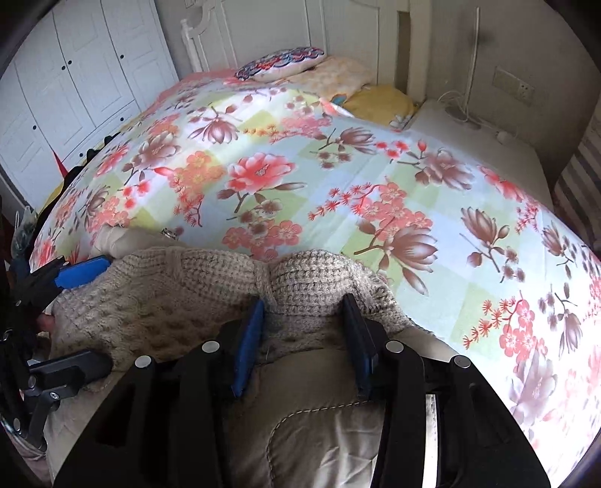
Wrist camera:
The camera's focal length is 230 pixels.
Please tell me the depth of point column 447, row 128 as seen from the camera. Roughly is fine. approx. 23 inches
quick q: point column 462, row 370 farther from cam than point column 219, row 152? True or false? false
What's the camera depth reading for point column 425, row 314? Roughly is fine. approx. 7 inches
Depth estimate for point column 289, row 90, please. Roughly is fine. approx. 14 inches
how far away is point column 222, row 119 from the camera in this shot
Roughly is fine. approx. 13 inches
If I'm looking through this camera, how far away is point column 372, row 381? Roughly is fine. approx. 3 inches
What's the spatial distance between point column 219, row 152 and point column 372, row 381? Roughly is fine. approx. 14 inches
